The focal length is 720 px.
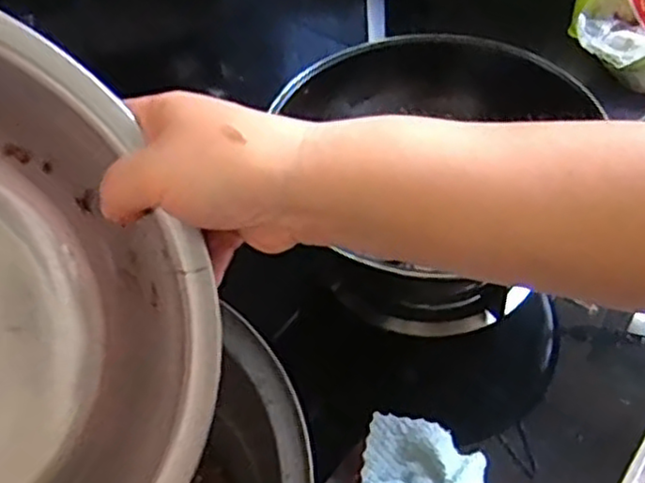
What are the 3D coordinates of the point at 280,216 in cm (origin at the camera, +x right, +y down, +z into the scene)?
(-1.5, -1.0, 29.2)

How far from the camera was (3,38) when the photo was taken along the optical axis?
309mm

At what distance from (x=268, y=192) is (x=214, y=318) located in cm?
7.4

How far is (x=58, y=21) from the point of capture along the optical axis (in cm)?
87.6

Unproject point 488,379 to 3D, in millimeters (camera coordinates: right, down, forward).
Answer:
(177, 147, 739)

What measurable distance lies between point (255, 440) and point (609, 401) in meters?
0.398

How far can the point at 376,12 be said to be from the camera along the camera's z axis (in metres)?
0.894

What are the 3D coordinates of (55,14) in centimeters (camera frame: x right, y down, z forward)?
(-28.9, -25.3, 87.3)

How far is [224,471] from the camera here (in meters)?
0.500

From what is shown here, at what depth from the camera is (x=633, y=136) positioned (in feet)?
0.975

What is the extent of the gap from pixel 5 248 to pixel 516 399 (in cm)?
53.2

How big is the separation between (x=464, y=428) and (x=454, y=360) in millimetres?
85

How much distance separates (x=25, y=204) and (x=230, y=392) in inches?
7.60

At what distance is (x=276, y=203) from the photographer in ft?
0.942

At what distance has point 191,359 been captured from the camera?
1.075 feet

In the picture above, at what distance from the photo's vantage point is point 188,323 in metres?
0.329

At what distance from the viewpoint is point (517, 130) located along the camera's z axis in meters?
0.301

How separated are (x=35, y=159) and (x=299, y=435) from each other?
0.640 ft
